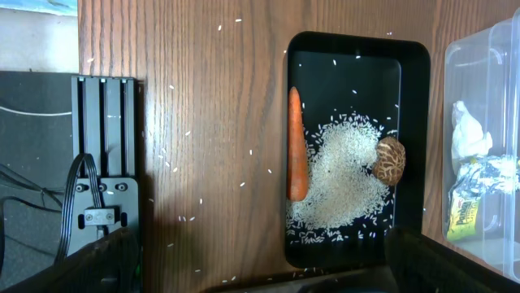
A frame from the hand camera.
alignment move for the black tray @ 387,74? Reply in plain English.
168 mm to the right and 5 mm up in the end effector's frame.
Identify whether the carrot @ 296,155 is left or right of the gripper in the image. Reply in plain English.
From what I can see, right.
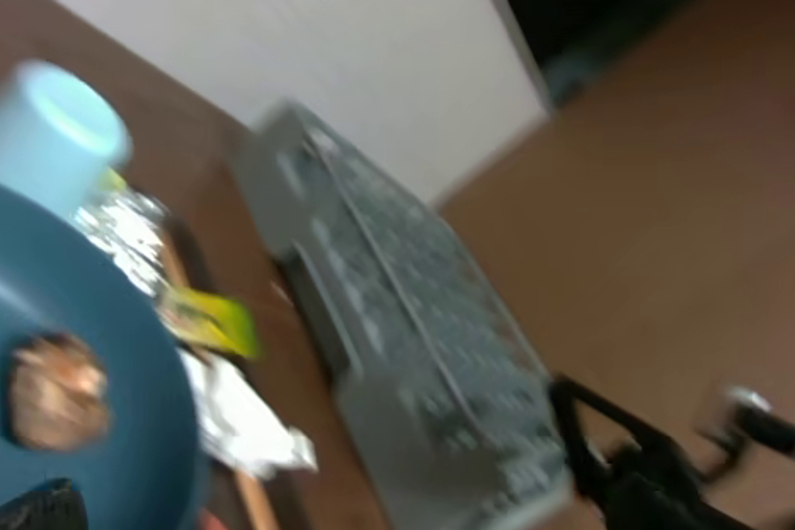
alignment move for the blue cup @ 43,138? Reply in plain English.
142 mm to the left and 30 mm up in the end effector's frame.
Identify whether the yellow-green packet @ 205,317 is left or right of the gripper in the image. Reply in plain English.
From what I can see, left.
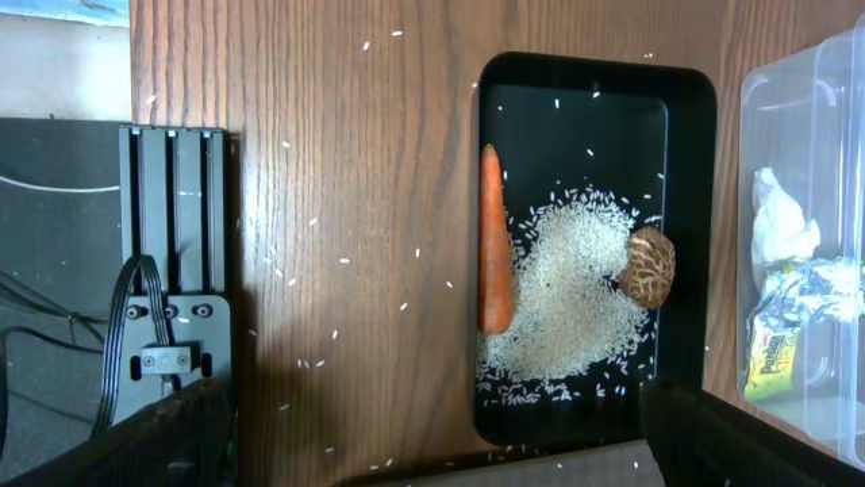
alignment move for the shallow black rectangular tray @ 635,110? Reply in plain English.
159 mm to the right and 15 mm up in the end effector's frame.
Identify whether the carrot @ 496,290 is left or right of the gripper in the image. Reply in plain English.
From what I can see, right.
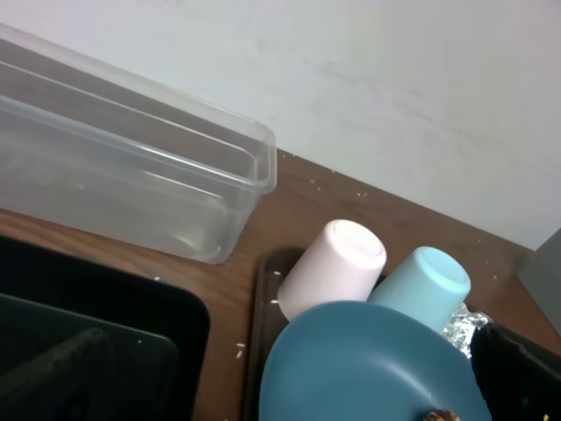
Identify whether the brown serving tray @ 279,261 is left or right of the gripper in the image. Reply in plain English.
From what I can see, left.
